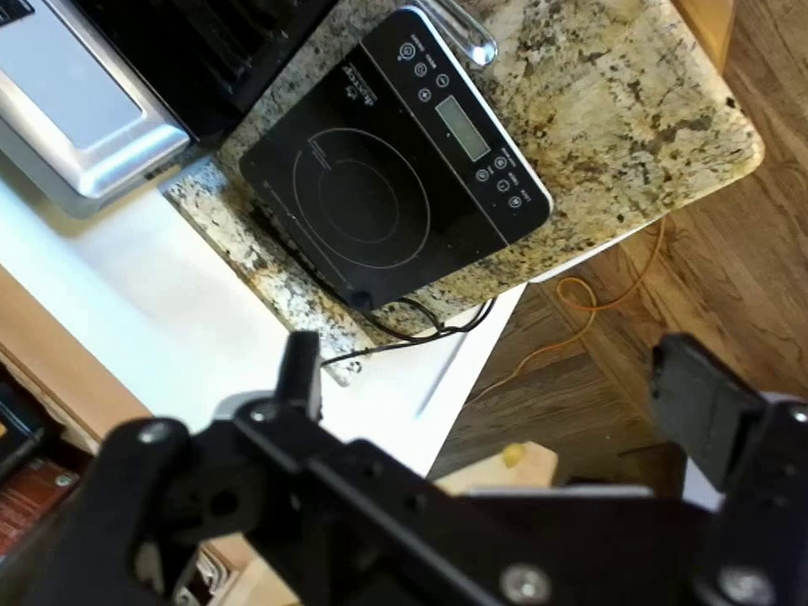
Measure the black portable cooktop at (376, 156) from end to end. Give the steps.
Real size ≈ 28.8 cm
Edges: (323, 79), (455, 270)
Apparent size = sqrt((455 - 323)^2 + (270 - 79)^2) = 232 px
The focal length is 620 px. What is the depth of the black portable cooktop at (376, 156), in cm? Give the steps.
Depth = focal length * real size / apparent size = 620 * 28.8 / 232 = 77.0 cm
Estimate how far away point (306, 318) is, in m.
0.997
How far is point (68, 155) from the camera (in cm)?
71.6
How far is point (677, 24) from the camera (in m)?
0.595
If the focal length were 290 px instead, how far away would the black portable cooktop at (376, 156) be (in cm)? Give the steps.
Depth = focal length * real size / apparent size = 290 * 28.8 / 232 = 36.0 cm
